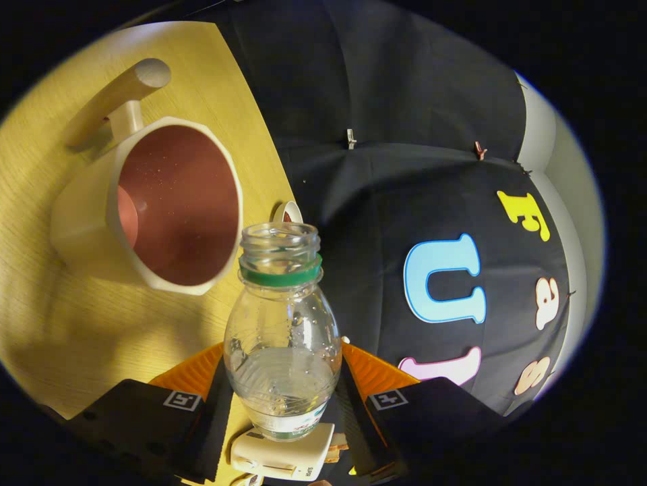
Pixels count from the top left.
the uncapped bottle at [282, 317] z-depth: 9.1 centimetres
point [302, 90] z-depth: 73.8 centimetres
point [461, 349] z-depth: 47.8 centimetres
